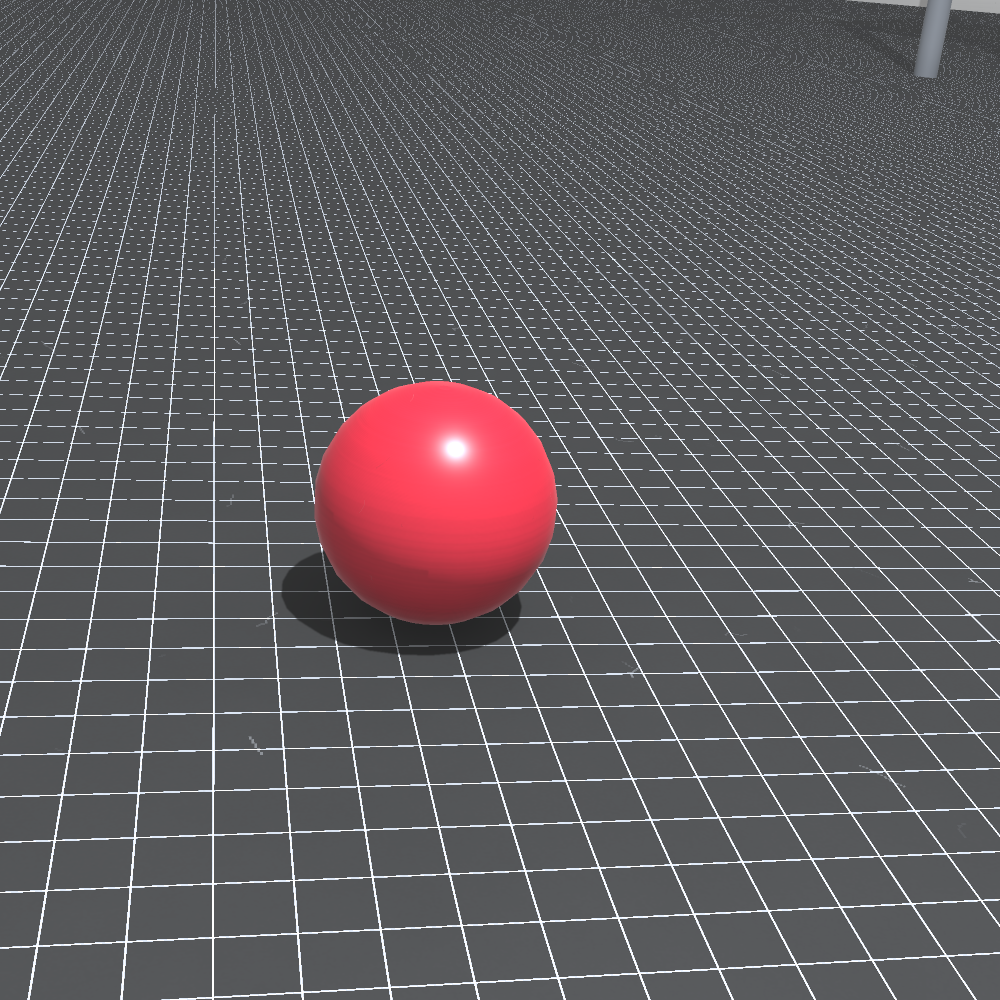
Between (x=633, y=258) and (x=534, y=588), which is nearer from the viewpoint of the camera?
(x=534, y=588)

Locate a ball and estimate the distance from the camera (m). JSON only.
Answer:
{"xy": [435, 502], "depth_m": 0.305}

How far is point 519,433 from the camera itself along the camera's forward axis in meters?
0.320

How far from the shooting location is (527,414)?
481 mm

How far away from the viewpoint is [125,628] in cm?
32.3

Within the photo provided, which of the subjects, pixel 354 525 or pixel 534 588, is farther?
pixel 534 588

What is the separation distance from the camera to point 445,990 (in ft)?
0.744

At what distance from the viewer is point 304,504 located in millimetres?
396

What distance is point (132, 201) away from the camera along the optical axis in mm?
723

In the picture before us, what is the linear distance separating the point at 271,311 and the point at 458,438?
27.5 cm

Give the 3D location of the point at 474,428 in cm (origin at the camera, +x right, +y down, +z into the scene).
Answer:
(-0.6, -1.6, 31.2)

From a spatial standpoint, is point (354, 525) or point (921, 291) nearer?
point (354, 525)

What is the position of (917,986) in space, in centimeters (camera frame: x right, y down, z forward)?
(6.9, 8.1, 23.8)

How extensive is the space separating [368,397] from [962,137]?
3.048 ft

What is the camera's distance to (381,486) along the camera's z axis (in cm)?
30.8

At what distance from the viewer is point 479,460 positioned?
30.9 cm

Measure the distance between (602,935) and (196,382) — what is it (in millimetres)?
289
